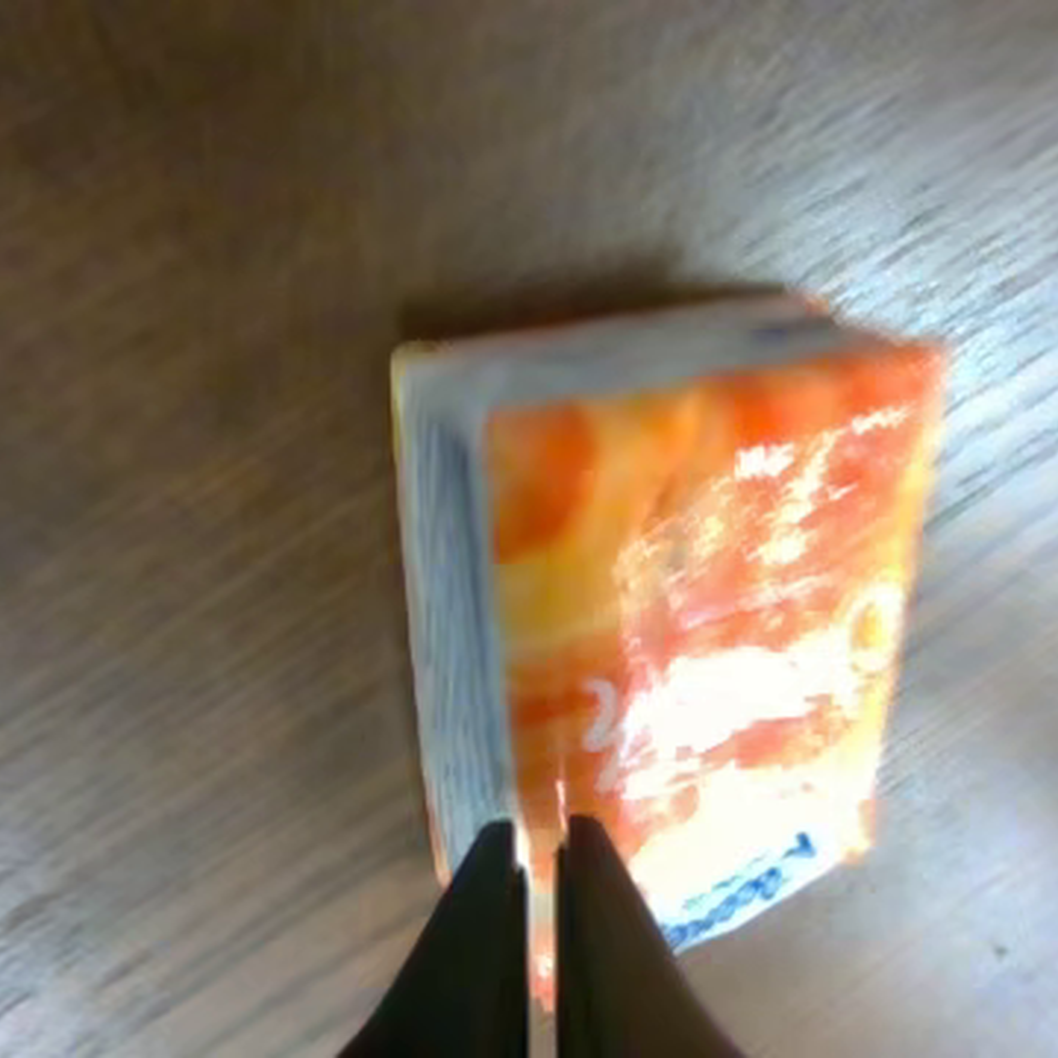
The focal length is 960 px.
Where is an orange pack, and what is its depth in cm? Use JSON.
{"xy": [668, 459], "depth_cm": 8.4}
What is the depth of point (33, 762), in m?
0.103
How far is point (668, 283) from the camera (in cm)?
10.9
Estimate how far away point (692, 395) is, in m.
0.085
